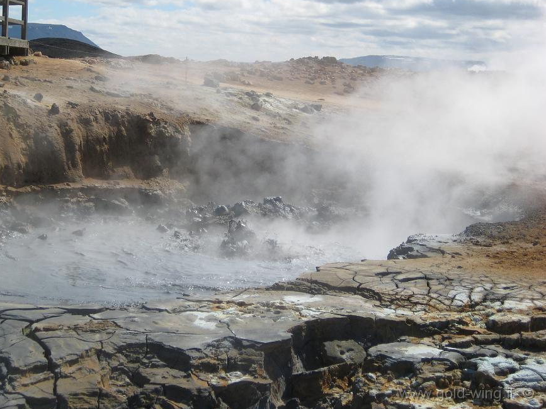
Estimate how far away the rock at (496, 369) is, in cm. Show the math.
Endpoints: (467, 368), (519, 364)
Actual size ≈ 34.6 cm
Size in pixels = sqrt((519 - 467)^2 + (368 - 364)^2) = 52 px
Focal length ≈ 630 px
Depth = focal length * actual size / size in pixels = 630 * 34.6 / 52 = 419.2 cm
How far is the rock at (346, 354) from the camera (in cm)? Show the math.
Endpoints: (321, 351), (366, 353)
Actual size ≈ 32.5 cm
Size in pixels = sqrt((366 - 321)^2 + (353 - 351)^2) = 45 px
Depth = focal length * actual size / size in pixels = 630 * 32.5 / 45 = 455.0 cm
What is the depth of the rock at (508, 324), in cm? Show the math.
Endpoints: (485, 323), (529, 323)
Actual size ≈ 33.6 cm
Size in pixels = 529 - 485 = 44 px
Depth = focal length * actual size / size in pixels = 630 * 33.6 / 44 = 481.1 cm
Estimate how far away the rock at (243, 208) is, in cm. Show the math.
Endpoints: (231, 211), (257, 205)
Actual size ≈ 38.9 cm
Size in pixels = sqrt((257 - 231)^2 + (211 - 205)^2) = 27 px
Depth = focal length * actual size / size in pixels = 630 * 38.9 / 27 = 907.7 cm
